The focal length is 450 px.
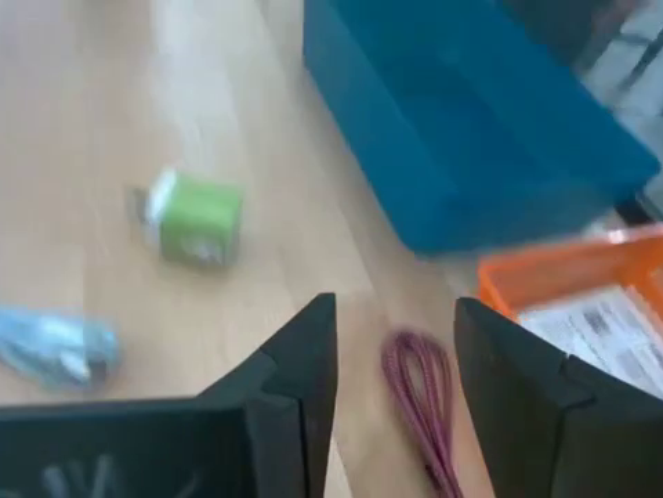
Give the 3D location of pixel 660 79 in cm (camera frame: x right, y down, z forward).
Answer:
(243.3, -125.2, 308.3)

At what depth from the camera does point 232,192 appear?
0.23m

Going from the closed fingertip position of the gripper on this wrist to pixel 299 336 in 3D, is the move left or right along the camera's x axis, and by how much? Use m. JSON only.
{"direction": "left", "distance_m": 0.026}

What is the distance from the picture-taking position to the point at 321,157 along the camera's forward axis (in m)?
0.31

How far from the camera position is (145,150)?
27.8 cm

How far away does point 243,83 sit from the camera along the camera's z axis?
344mm

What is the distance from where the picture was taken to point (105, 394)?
188 millimetres

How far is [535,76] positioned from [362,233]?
228 mm

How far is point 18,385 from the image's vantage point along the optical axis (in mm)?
184

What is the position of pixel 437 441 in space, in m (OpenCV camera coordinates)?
(0.047, 0.086, 0.197)

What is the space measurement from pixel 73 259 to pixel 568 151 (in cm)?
34.9

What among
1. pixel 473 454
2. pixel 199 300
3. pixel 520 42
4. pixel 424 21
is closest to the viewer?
pixel 473 454

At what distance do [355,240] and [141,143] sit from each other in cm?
14.3

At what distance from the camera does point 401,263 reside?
26.8 centimetres

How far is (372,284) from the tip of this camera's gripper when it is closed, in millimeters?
145

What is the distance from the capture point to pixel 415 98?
39.0 centimetres

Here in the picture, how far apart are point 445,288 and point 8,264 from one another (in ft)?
0.72

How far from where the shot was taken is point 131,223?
24.3 centimetres

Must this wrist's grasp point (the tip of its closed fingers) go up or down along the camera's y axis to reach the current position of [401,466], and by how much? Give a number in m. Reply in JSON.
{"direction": "down", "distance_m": 0.077}

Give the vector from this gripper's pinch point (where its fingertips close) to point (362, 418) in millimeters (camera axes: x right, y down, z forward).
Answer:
(-6, 59, 96)

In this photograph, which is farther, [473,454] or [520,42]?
[520,42]

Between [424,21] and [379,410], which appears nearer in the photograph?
[379,410]

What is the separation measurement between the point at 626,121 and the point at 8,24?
120.04 inches

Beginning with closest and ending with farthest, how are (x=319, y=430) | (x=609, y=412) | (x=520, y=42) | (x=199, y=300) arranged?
(x=609, y=412)
(x=319, y=430)
(x=199, y=300)
(x=520, y=42)

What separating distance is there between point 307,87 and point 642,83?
11.713 ft

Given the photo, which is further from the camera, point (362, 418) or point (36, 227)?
point (36, 227)

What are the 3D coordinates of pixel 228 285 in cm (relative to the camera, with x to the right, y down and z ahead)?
(-5.1, 1.8, 23.2)
